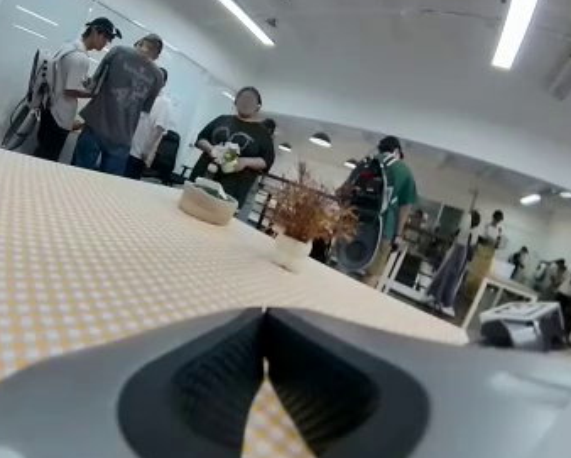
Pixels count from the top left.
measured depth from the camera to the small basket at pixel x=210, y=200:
74 centimeters.
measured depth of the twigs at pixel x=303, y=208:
58 centimeters.
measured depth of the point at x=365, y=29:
305 centimeters.
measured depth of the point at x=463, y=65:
276 centimeters.
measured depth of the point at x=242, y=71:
424 centimeters.
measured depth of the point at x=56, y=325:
18 centimeters.
